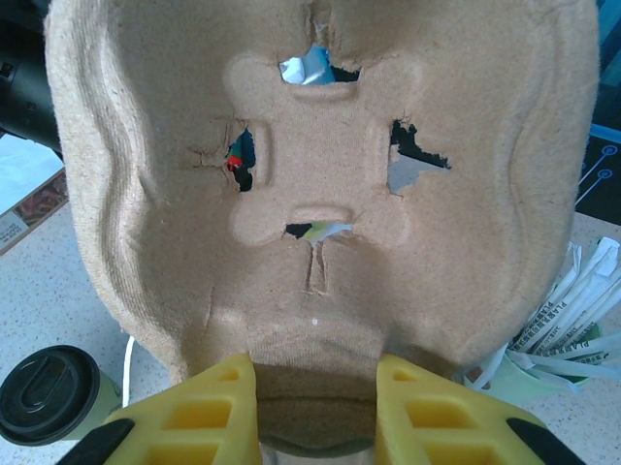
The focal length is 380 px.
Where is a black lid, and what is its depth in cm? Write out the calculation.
Pixel: (49, 392)
Edge pixels: (49, 348), (49, 443)
Apparent size = 443 - 348 = 95 px
Actual size ≈ 8.4 cm
Depth = focal length * actual size / apparent size = 380 * 8.4 / 95 = 33.6 cm
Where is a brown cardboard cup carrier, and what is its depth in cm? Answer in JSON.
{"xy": [441, 270], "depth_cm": 9.8}
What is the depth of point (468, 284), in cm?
9.4
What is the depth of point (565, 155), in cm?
8.0
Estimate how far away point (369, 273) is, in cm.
10.0
